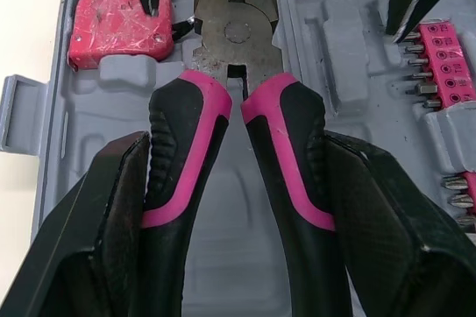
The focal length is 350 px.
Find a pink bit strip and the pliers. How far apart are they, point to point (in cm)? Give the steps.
Pink bit strip: at (263, 102), depth ≈ 8.8 cm
Pliers: at (235, 6), depth ≈ 10.5 cm
Gap across the image ≈ 3.0 cm
Depth gap = 10.5 − 8.8 = 1.7 cm
Distance = √(gap across the image² + depth gap²) = √(3.0² + 1.7²) = 3.4 cm
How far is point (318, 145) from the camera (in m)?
0.08
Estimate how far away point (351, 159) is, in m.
0.08
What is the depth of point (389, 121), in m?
0.17
